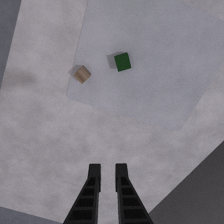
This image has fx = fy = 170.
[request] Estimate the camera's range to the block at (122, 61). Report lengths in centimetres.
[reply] 34.1 centimetres.
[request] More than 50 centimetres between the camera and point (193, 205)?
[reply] Yes.
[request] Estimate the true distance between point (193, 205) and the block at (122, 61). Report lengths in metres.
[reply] 0.619 metres.
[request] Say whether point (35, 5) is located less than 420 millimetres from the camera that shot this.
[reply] Yes.
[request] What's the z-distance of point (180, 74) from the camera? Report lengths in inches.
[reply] 15.1 inches.
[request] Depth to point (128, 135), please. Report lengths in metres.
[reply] 0.466 metres.
